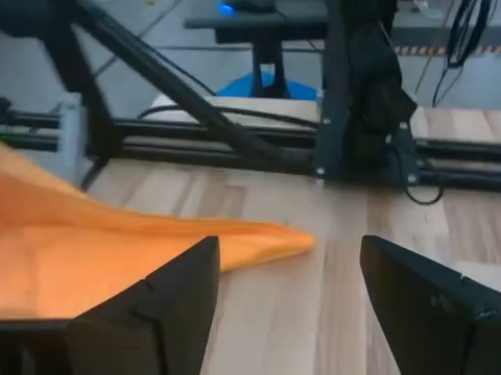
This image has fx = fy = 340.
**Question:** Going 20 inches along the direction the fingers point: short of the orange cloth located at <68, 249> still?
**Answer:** Nope.

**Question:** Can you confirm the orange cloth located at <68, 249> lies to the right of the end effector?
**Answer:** Nope.

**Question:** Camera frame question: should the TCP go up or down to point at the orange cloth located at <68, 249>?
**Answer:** Down.

